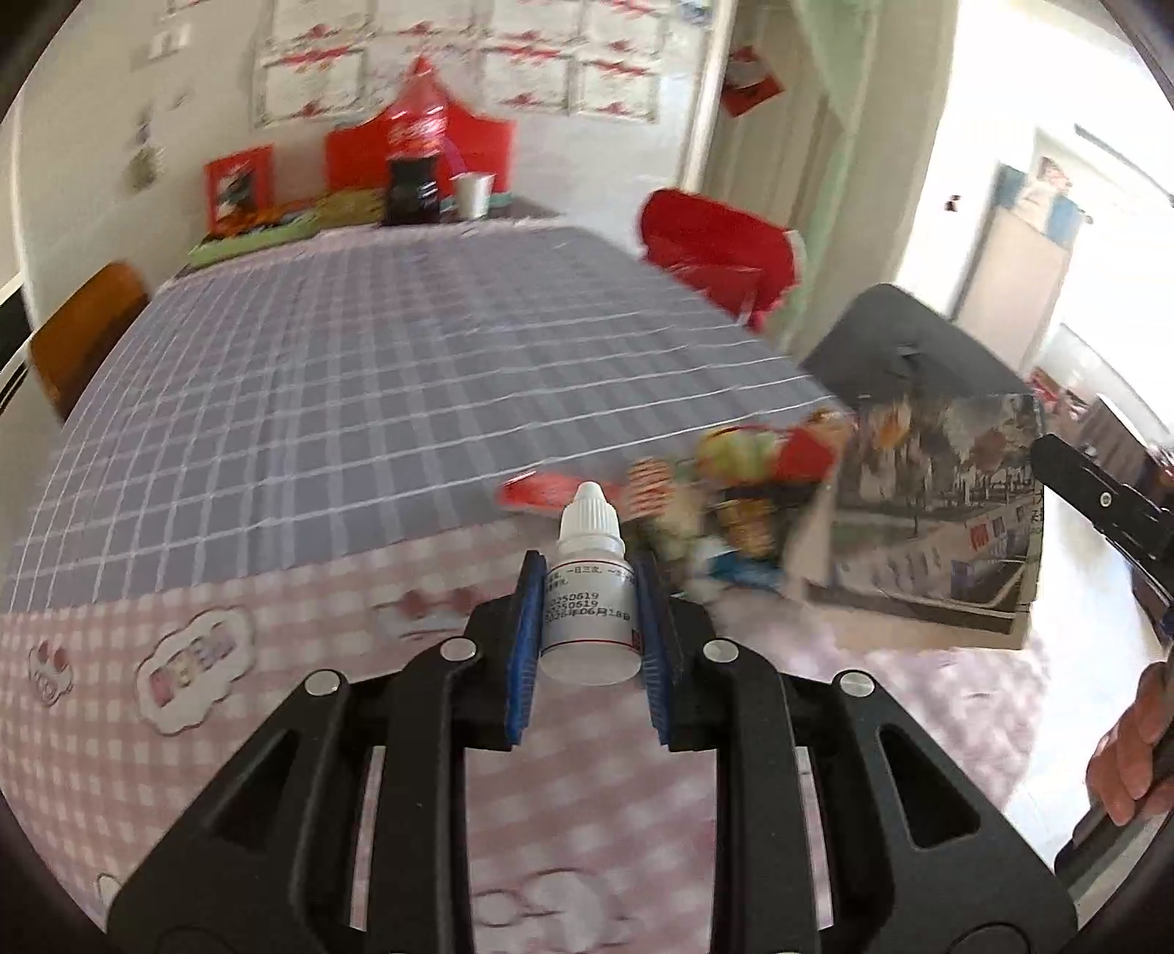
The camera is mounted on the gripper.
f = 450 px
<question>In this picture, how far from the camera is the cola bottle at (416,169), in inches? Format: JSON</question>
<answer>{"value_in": 27.1}</answer>
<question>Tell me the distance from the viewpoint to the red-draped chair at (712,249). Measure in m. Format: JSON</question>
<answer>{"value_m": 0.940}</answer>
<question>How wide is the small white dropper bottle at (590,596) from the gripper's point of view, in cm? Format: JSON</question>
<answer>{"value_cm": 2.1}</answer>
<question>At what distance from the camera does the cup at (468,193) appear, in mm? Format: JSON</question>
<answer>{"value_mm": 777}</answer>
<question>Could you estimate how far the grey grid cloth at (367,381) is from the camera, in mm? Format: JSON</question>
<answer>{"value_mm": 348}</answer>
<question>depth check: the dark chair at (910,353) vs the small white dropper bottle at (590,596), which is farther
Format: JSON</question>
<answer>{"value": "dark chair"}</answer>
